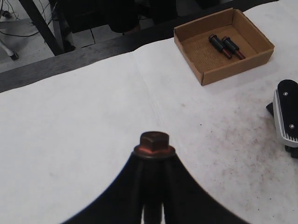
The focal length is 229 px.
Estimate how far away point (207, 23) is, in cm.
54.4
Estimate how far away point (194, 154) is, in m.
0.397
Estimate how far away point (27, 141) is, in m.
0.449
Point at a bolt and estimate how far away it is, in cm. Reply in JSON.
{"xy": [153, 141], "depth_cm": 10.6}
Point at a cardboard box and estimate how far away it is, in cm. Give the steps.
Position in the image: (233, 70)
Edges: (184, 58), (260, 30)
Size in the image = √((260 - 184)² + (58 - 30)²) = 81 px
Real size ≈ 16.9 cm
Depth = focal length × real size / size in the image = 229 × 16.9 / 81 = 47.8 cm
